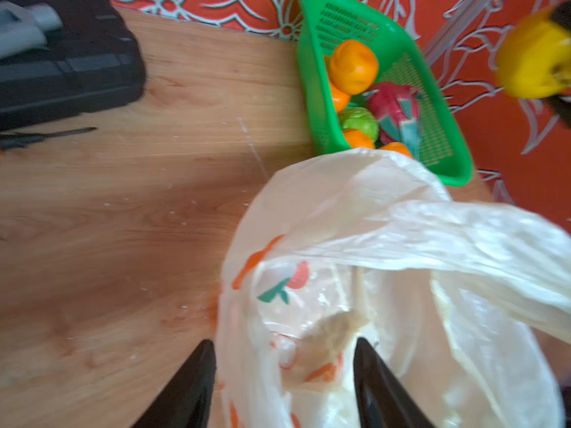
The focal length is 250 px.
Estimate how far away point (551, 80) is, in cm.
25.0
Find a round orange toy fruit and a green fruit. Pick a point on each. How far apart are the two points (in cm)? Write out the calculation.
Round orange toy fruit: pixel (354, 66), depth ≈ 37.2 cm
Green fruit: pixel (359, 119), depth ≈ 37.8 cm
Difference in the image plane ≈ 7.4 cm
Depth difference = 37.8 - 37.2 = 0.6 cm
Total distance = √(difference in the image plane² + depth difference²) = √(7.4² + 0.6²) = 7.4 cm
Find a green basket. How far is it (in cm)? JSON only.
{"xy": [337, 20], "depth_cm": 49.0}
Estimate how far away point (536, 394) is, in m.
0.216
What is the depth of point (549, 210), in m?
0.562
